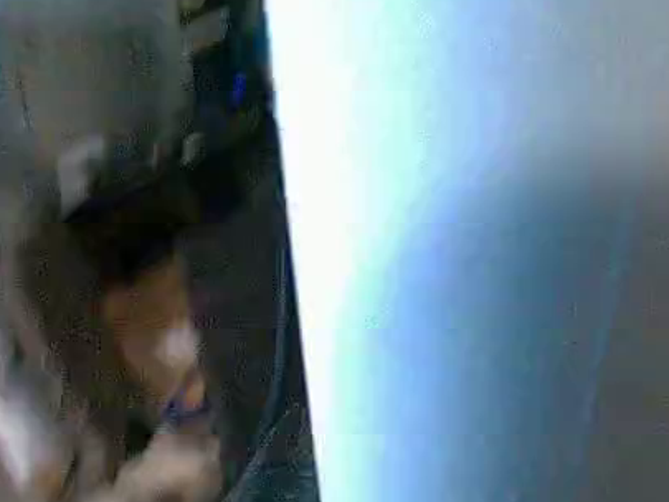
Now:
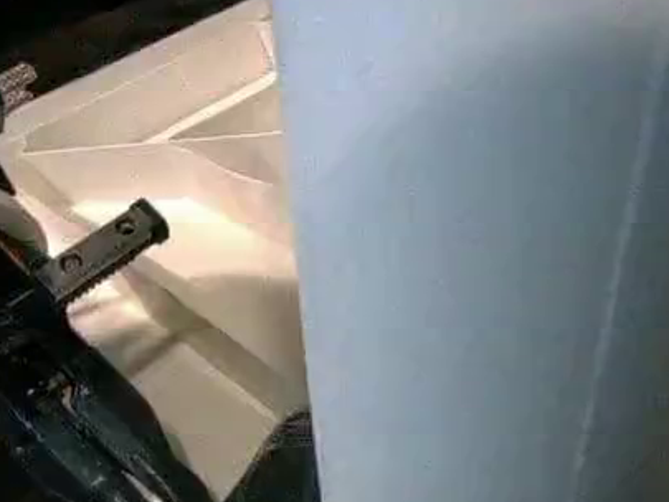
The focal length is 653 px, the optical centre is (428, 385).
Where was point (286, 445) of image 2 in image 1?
on the gripper
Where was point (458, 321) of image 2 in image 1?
out of view
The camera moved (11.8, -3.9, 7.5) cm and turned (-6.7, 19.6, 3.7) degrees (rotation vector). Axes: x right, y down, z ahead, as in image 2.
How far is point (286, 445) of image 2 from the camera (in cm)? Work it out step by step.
In image 1: it moves with the camera, so can't triangulate
Depth by eye ≈ 7.9 cm
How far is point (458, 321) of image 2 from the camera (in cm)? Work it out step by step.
In image 1: out of view, so can't triangulate
Depth by eye ≈ 4.7 cm
